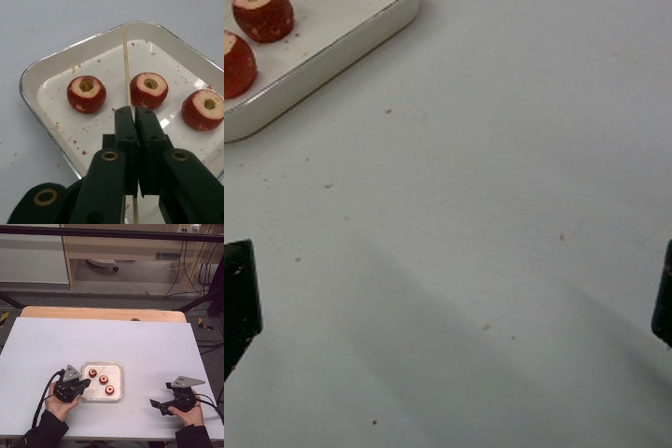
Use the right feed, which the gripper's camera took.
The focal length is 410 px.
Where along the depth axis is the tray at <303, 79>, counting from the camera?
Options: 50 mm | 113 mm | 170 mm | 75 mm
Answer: 170 mm
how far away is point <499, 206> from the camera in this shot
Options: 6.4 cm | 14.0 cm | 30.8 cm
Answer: 14.0 cm
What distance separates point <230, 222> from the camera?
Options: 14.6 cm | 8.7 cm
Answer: 14.6 cm
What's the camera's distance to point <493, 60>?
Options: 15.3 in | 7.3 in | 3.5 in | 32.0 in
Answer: 7.3 in
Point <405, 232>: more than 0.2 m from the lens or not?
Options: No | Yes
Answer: No
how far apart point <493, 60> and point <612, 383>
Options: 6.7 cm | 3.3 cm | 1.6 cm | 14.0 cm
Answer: 14.0 cm
